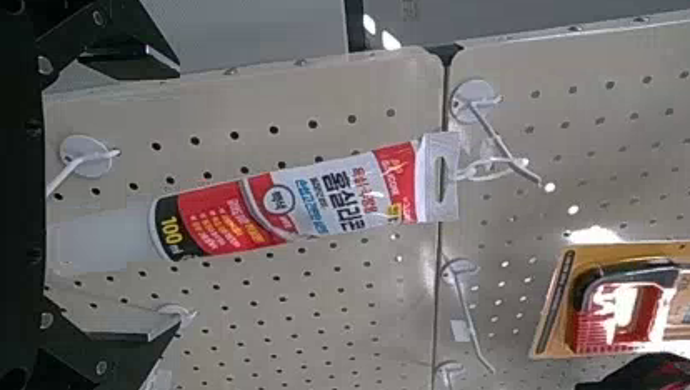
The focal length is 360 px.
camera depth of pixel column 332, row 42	266 mm
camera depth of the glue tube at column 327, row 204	182 mm
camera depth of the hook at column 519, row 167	196 mm
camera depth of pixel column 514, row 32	281 mm
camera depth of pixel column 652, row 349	301 mm
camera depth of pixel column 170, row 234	181 mm
